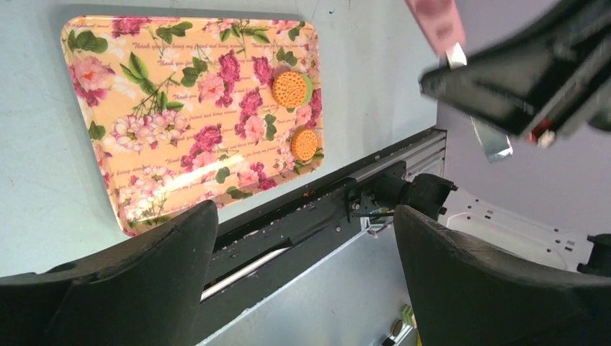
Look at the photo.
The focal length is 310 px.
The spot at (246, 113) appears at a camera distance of 15.4 in.
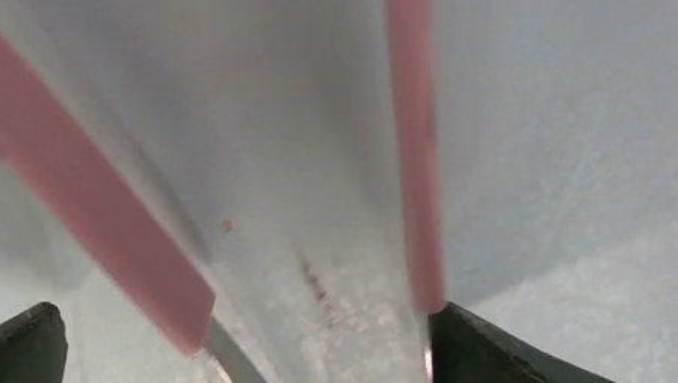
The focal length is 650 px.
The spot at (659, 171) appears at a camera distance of 5.7 in.
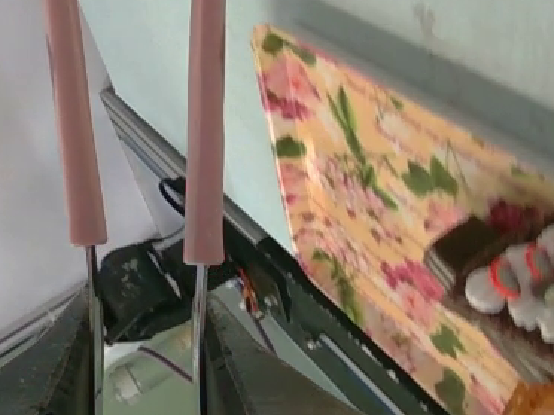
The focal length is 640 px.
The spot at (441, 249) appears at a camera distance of 10.5 in.
